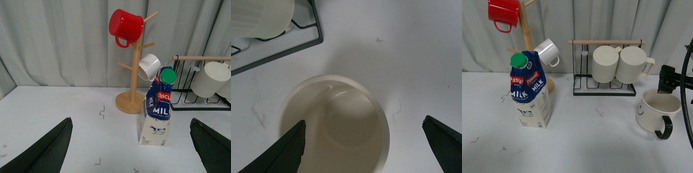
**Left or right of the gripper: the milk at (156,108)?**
right

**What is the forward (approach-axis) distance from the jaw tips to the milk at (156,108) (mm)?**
166

